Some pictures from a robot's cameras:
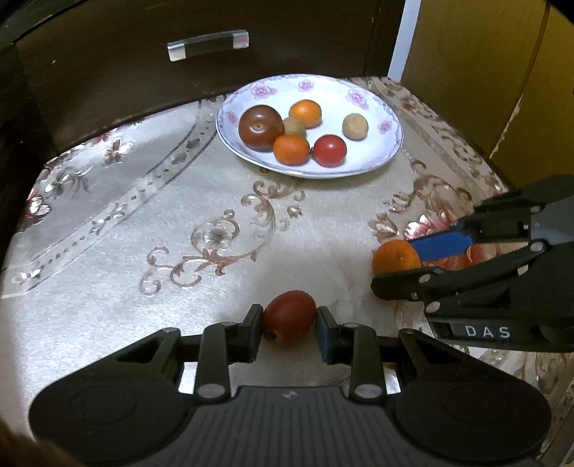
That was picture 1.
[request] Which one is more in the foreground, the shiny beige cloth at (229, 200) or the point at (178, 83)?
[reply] The shiny beige cloth at (229, 200)
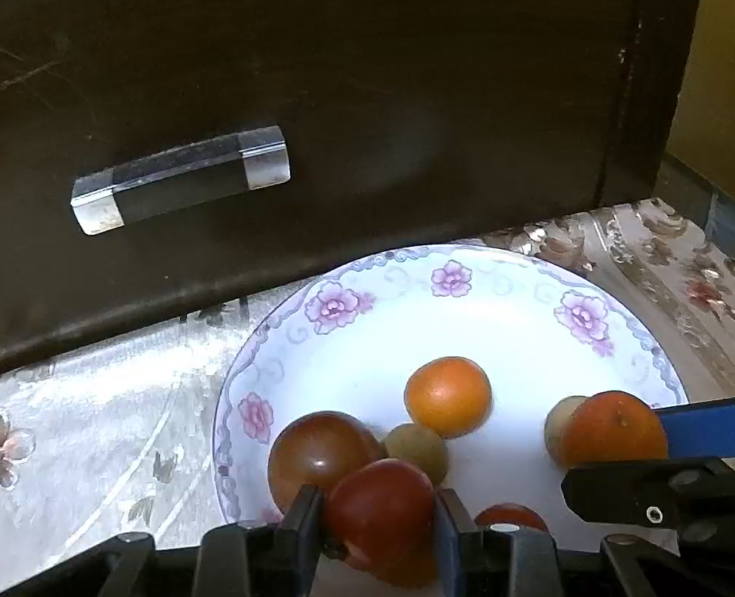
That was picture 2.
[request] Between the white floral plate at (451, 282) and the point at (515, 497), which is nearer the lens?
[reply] The point at (515, 497)
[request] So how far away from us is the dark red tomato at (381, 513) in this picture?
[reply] 13.4 cm
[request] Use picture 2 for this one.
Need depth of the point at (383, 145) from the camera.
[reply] 24.6 cm
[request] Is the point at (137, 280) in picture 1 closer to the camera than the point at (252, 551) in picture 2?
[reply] No
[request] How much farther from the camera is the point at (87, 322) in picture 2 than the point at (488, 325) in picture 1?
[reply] 17.3 cm
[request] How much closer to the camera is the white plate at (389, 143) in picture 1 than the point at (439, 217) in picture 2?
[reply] 5.4 cm
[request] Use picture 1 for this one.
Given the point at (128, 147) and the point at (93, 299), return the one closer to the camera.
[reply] The point at (93, 299)
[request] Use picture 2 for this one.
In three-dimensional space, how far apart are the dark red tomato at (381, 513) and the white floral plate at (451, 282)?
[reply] 13.9 cm
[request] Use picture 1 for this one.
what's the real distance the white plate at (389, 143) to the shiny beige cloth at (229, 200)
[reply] 15.8 cm
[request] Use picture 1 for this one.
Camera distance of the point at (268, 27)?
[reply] 23.5 cm
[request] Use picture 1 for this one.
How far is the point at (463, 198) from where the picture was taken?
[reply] 23.1 cm
